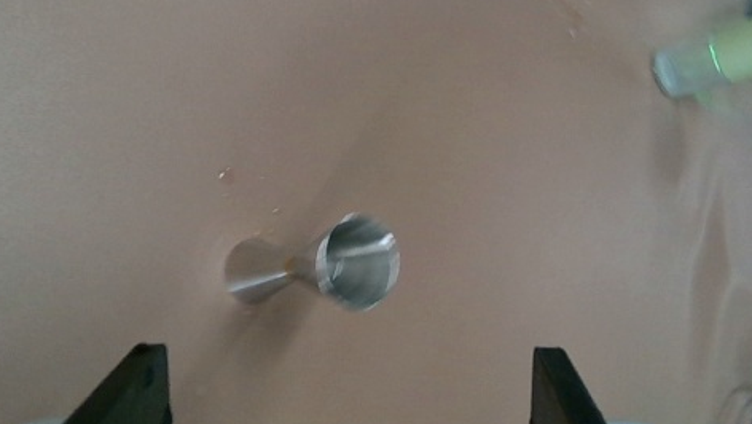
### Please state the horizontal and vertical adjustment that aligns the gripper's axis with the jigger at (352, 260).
left: 1.1 cm, down: 2.5 cm

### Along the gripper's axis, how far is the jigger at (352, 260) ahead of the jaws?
16.1 cm

